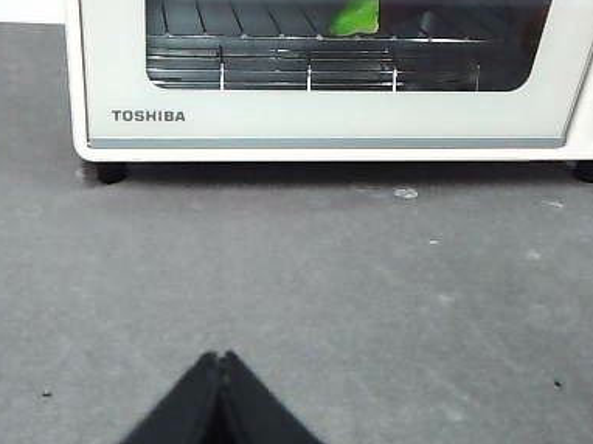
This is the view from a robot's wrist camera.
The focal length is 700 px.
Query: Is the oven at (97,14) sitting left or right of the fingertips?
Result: Left
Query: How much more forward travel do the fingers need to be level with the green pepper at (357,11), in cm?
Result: Approx. 29.9 centimetres
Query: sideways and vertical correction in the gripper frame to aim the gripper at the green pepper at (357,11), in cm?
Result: 7.5 centimetres right, then 4.9 centimetres up
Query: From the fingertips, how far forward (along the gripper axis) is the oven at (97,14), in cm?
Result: Approx. 27.5 centimetres
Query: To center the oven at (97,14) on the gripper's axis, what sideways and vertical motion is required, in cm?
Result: 6.4 centimetres left, then 4.9 centimetres up
